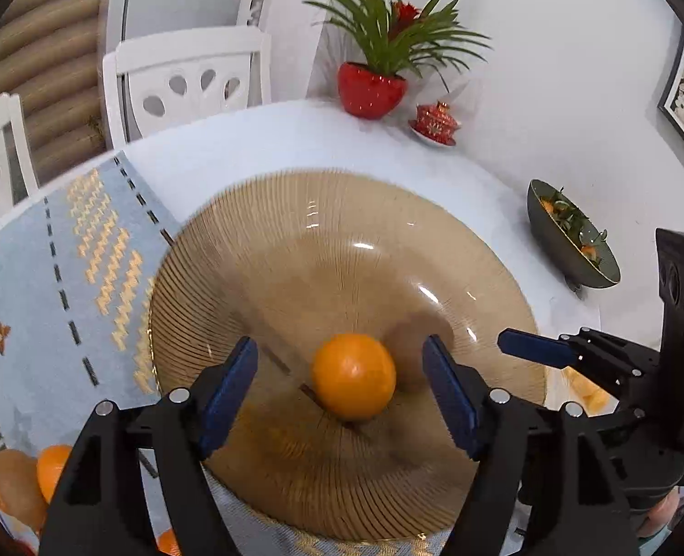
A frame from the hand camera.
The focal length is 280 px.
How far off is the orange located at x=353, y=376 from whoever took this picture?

Depth: 14.6cm.

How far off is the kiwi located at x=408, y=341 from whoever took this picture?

Depth: 23.1cm.

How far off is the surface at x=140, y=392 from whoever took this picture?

Depth: 15.1cm.

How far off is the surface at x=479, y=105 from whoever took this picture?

Depth: 50.1cm.

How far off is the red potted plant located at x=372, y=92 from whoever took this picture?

Depth: 48.7cm.

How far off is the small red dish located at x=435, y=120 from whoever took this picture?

Depth: 49.3cm.

